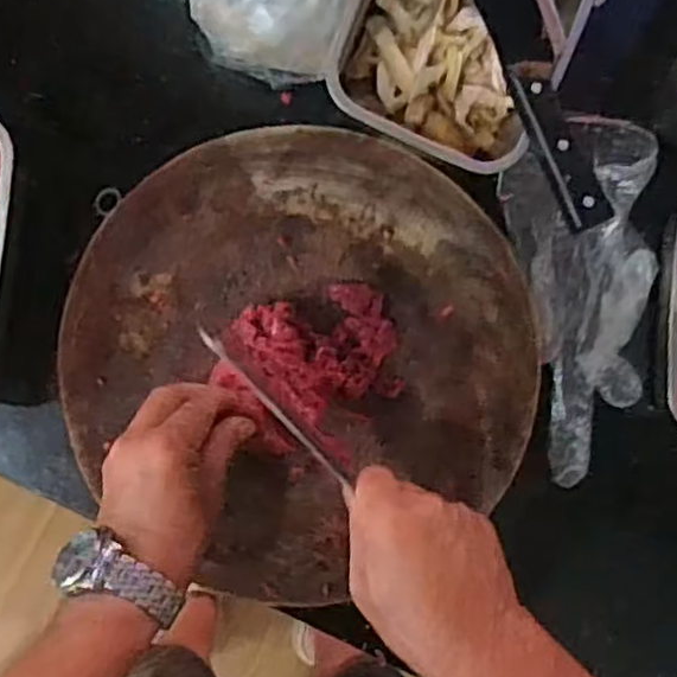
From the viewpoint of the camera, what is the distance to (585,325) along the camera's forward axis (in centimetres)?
61.6

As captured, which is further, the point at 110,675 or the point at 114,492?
the point at 114,492

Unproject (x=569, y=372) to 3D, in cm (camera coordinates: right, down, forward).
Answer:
(17.8, 2.7, 61.8)

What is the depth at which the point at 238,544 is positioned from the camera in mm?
561

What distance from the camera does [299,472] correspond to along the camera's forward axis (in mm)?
560

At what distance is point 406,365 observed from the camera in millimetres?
577

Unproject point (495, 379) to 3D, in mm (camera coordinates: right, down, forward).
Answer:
(114, 31, 582)

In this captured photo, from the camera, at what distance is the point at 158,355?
56.0cm

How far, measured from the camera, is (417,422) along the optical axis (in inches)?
22.66

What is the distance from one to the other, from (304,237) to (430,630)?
0.935 ft

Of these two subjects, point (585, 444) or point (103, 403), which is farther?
point (585, 444)

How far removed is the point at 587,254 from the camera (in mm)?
617

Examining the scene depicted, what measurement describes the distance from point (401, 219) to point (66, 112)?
0.26m

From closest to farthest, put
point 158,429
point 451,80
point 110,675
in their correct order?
point 110,675
point 158,429
point 451,80

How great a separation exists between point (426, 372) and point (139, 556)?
0.788 feet

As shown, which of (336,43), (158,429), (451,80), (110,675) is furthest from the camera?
(451,80)

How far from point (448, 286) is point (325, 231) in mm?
97

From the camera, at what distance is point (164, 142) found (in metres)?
0.62

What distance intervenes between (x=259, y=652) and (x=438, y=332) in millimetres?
856

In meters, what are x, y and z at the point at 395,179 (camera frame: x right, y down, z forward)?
(0.040, -0.112, 0.570)

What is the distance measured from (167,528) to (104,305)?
6.98 inches

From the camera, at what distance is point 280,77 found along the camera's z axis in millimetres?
602

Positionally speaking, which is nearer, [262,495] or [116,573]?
[116,573]
